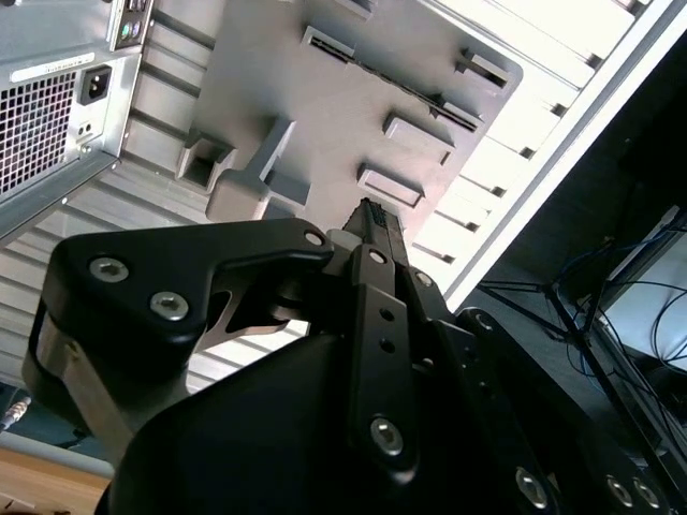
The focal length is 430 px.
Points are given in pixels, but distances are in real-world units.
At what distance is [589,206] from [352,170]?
1.183 metres

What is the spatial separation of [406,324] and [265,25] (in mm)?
286

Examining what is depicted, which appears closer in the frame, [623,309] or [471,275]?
[471,275]

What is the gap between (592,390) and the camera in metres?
1.638

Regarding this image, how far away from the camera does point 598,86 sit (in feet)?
1.064

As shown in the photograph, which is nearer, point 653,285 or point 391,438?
point 391,438

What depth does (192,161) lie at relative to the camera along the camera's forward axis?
0.342 m

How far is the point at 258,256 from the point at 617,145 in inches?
53.95

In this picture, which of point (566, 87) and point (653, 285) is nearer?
point (566, 87)

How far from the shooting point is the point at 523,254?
137.7cm

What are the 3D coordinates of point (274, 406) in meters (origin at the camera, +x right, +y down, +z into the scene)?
(-0.011, 0.025, 0.070)

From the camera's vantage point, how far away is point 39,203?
0.276 meters

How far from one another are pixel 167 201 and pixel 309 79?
0.174 meters

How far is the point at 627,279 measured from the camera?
3.979 feet

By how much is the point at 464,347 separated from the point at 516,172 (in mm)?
307

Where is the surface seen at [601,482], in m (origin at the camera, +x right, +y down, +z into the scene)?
(0.049, 0.043, 0.079)

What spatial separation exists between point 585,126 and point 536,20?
0.310ft

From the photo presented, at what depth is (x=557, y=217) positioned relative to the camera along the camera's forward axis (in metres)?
1.303

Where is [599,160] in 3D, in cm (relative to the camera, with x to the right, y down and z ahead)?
(73.6, -26.8, 120.4)

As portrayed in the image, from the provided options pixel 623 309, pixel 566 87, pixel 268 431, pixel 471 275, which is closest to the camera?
pixel 268 431

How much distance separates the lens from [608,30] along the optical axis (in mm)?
305

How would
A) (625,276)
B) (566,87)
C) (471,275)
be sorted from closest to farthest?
1. (566,87)
2. (471,275)
3. (625,276)

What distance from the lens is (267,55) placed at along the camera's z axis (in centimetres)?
31.7
